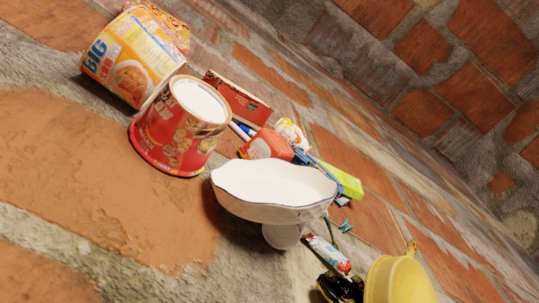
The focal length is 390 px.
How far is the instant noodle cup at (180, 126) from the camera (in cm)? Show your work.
Endpoints: (205, 82), (155, 167)
Physical span ≈ 15.5 cm
Span in pixels = √((205 − 155)² + (167 − 82)²) = 99 px
Distance = focal length × physical span / span in pixels = 390 × 15.5 / 99 = 61.1 cm
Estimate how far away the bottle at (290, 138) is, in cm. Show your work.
Endpoints: (278, 120), (309, 151)
Physical span ≈ 11.2 cm
Span in pixels = √((309 − 278)² + (151 − 120)²) = 44 px
Distance = focal length × physical span / span in pixels = 390 × 11.2 / 44 = 99.3 cm
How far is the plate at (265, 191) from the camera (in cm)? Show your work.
Endpoints: (210, 180), (337, 189)
Physical span ≈ 20.5 cm
Span in pixels = √((337 − 210)² + (189 − 180)²) = 127 px
Distance = focal length × physical span / span in pixels = 390 × 20.5 / 127 = 63.0 cm
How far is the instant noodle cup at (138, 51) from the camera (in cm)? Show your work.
Endpoints: (142, 5), (80, 71)
Physical span ≈ 15.2 cm
Span in pixels = √((142 − 80)² + (71 − 5)²) = 91 px
Distance = focal length × physical span / span in pixels = 390 × 15.2 / 91 = 65.1 cm
